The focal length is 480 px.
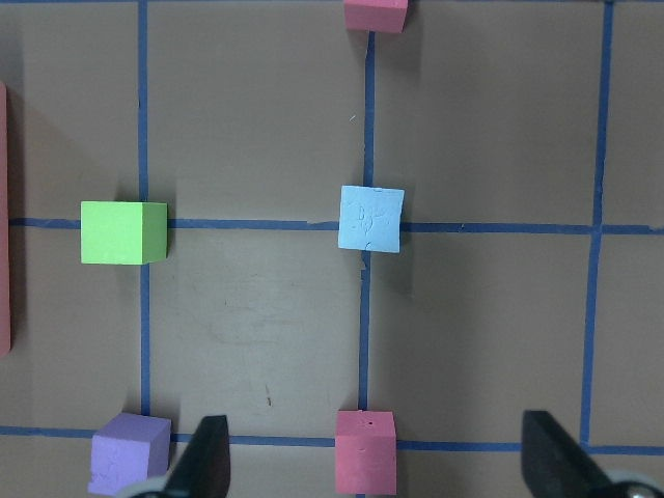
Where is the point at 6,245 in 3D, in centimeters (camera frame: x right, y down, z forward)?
(-35.7, -0.6, 52.3)

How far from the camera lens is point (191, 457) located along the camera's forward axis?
120 mm

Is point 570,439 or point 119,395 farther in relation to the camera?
point 119,395

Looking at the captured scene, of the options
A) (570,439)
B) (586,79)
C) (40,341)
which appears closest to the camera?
(570,439)

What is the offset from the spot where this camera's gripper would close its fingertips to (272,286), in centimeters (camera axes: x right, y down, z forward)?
(-8.0, -1.8, 36.2)

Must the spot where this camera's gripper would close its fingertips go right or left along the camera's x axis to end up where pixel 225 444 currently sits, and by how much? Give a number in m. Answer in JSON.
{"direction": "left", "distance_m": 0.045}

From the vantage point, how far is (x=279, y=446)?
534 mm

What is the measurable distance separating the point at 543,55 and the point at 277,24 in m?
0.28

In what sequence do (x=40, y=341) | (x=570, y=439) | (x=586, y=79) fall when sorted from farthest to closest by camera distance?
(x=40, y=341)
(x=586, y=79)
(x=570, y=439)

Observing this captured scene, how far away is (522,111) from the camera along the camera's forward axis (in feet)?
1.64

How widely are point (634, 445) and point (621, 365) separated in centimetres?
9.0

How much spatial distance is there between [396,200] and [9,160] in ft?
1.38

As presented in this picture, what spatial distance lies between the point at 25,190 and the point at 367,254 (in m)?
0.38

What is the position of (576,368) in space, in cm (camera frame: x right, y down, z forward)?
(26.0, 12.7, 51.7)

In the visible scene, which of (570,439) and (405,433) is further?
(405,433)

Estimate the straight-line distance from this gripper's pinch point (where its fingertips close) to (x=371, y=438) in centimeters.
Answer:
34.2

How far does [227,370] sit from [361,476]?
0.18m

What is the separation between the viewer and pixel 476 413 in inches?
20.61

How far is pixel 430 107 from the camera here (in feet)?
1.65

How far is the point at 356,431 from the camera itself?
19.13 inches

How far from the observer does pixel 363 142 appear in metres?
0.51

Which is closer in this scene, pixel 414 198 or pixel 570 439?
pixel 570 439

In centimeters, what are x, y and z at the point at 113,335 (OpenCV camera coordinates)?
(-24.4, 9.4, 53.2)

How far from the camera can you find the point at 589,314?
1.681ft

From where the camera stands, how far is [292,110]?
1.669ft

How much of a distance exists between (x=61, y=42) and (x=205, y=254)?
273 mm

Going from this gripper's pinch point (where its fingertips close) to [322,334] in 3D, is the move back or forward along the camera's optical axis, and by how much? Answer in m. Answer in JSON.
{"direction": "forward", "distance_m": 0.363}
